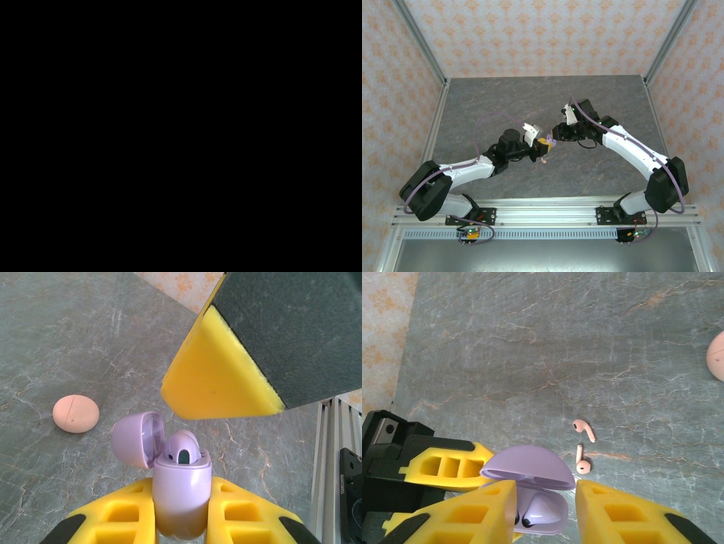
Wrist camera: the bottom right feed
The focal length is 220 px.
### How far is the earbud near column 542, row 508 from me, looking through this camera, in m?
0.106 metres

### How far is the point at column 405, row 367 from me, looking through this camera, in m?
0.531 metres

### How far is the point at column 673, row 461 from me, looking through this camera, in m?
0.211 metres

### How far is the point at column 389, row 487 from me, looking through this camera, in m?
0.125 metres

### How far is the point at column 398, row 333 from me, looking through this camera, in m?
0.597 metres

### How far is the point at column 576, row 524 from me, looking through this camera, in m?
0.264 metres

